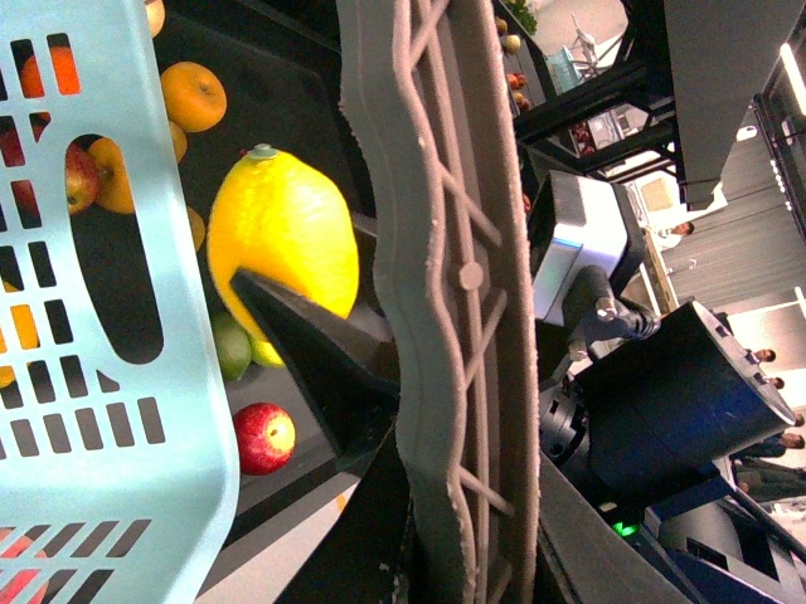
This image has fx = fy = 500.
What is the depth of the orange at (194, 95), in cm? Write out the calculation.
Actual size ≈ 7.5 cm
Opposite edges: (188, 62), (201, 129)
Apparent size = √((201 − 188)² + (129 − 62)²) = 68 px
Depth = focal length × actual size ÷ apparent size = 500 × 7.5 ÷ 68 = 55.1 cm
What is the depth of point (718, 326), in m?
0.168
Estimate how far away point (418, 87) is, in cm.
6.4
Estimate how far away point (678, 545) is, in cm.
17.2
